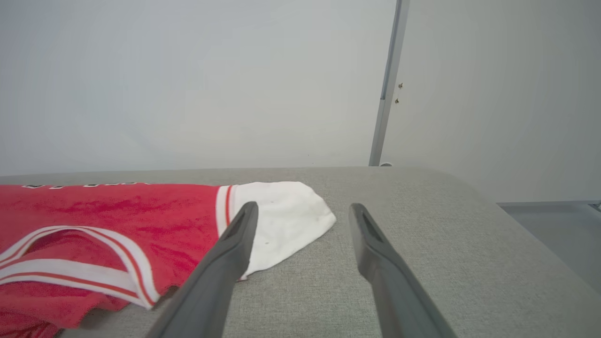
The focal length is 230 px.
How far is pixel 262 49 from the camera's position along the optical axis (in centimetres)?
46.2

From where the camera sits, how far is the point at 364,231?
0.283 feet

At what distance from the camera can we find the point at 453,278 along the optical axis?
8.68 inches

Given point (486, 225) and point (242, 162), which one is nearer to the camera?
point (486, 225)

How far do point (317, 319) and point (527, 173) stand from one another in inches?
36.79

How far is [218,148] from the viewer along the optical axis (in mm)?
543

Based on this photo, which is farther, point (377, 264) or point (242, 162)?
point (242, 162)

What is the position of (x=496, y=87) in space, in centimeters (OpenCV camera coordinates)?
(51.8, -21.6, 59.9)

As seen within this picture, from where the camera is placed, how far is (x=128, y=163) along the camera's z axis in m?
0.533

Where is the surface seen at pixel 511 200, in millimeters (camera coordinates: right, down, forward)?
(741, 113, 796)

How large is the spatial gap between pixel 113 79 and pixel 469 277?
25.43 inches

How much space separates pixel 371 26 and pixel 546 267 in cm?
47.4

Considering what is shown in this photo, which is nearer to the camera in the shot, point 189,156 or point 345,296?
point 345,296

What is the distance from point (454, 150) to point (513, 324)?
0.594 meters

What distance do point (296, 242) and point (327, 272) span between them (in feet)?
0.146

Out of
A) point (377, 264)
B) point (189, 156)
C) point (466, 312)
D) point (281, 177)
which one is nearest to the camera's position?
point (377, 264)

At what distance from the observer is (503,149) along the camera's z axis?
69.1 centimetres

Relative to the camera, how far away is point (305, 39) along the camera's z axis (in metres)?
0.464

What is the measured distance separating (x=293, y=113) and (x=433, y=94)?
14.40 inches

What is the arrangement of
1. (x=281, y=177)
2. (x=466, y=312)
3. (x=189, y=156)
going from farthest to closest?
(x=189, y=156)
(x=281, y=177)
(x=466, y=312)

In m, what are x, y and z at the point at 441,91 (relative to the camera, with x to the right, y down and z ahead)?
(0.360, -0.196, 0.588)

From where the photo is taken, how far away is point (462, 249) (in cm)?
25.5

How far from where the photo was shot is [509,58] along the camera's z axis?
22.34 inches
